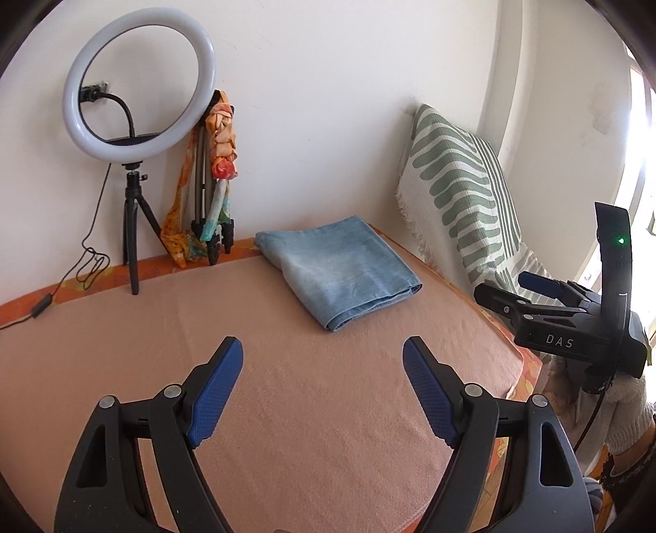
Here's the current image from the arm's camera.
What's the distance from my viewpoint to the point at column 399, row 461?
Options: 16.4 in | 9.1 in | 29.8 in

9.1 in

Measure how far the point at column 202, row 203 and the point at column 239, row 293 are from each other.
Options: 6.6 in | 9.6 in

6.6 in

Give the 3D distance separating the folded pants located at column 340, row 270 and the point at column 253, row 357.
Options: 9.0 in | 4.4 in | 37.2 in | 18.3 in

9.0 in

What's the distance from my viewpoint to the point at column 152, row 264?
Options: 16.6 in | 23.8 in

16.6 in

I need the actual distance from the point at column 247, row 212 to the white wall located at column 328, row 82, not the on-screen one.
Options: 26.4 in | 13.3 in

13.3 in

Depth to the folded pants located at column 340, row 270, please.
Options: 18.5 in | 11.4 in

18.5 in

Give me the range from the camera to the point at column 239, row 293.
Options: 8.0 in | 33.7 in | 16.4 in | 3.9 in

16.4 in

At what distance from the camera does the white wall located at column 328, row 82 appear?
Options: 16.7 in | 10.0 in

16.7 in

